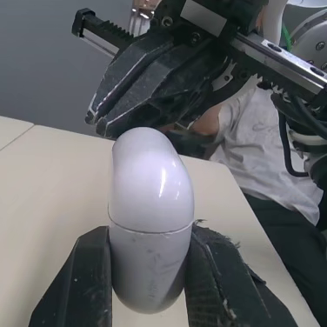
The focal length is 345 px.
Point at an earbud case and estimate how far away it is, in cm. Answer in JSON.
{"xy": [150, 226], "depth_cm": 7.6}
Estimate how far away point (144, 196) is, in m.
0.075
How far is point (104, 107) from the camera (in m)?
0.110
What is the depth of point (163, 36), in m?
0.130
